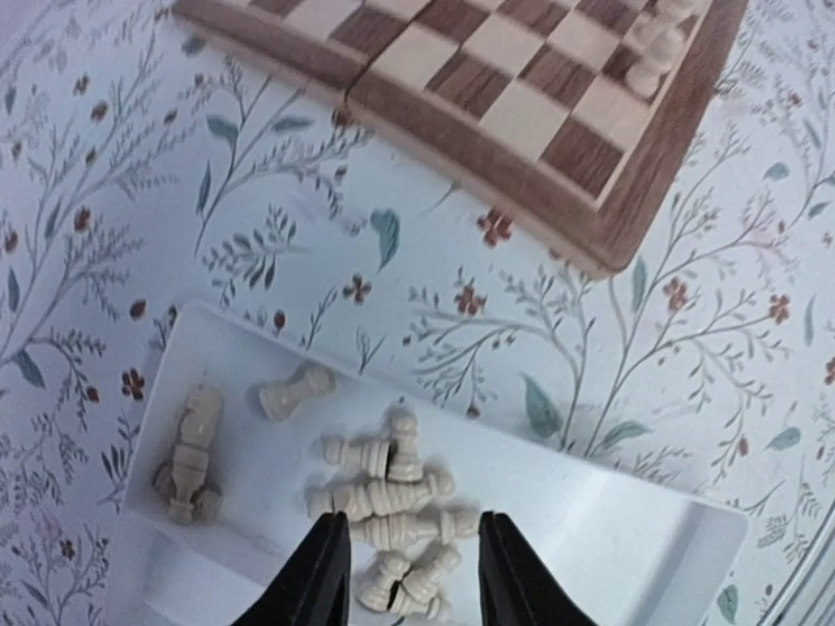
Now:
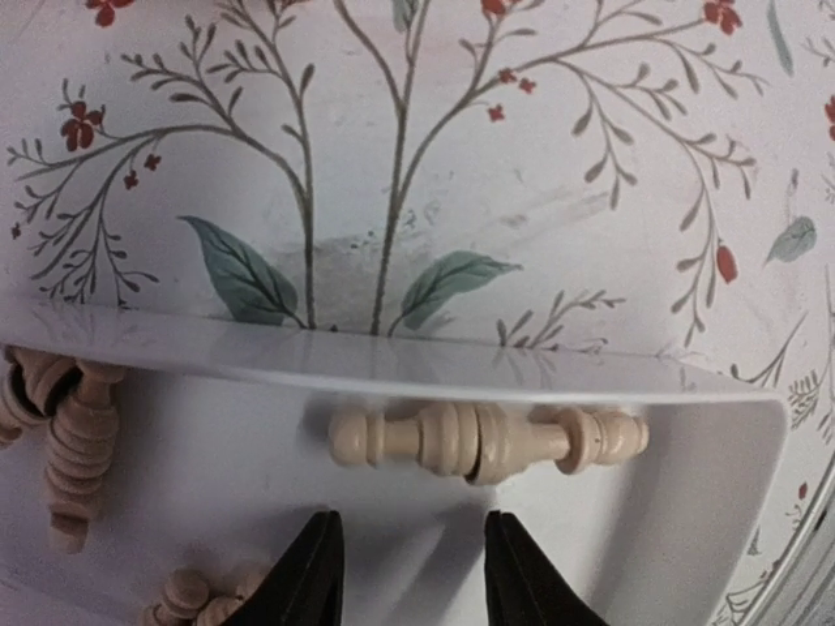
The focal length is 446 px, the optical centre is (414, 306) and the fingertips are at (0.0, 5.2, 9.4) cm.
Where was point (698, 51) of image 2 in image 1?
[759, 335]
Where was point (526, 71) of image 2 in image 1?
[678, 342]
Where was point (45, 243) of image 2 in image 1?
[429, 356]
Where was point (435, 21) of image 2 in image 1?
[648, 309]
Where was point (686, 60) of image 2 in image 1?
[751, 341]
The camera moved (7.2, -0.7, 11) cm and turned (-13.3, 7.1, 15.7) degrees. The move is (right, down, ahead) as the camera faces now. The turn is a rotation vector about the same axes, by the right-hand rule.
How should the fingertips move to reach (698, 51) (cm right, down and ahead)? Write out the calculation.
In image 1: (759, 335)
Lens distortion: too large to triangulate
Depth by eye ≈ 9.1 cm
Right of the camera ≈ 7.8 cm
Down from the camera ≈ -7.0 cm
Offset = (right, down, depth) - fingertips = (7.8, -7.0, 9.1) - (0.0, 5.2, 9.4) = (7.8, -12.2, -0.3) cm
Between the fingers? no
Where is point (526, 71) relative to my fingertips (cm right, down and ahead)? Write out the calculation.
In image 1: (678, 342)
Lens distortion: too large to triangulate
Depth by eye ≈ 8.8 cm
Right of the camera ≈ 2.5 cm
Down from the camera ≈ -5.3 cm
Offset = (right, down, depth) - fingertips = (2.5, -5.3, 8.8) - (0.0, 5.2, 9.4) = (2.5, -10.5, -0.6) cm
Between the fingers? no
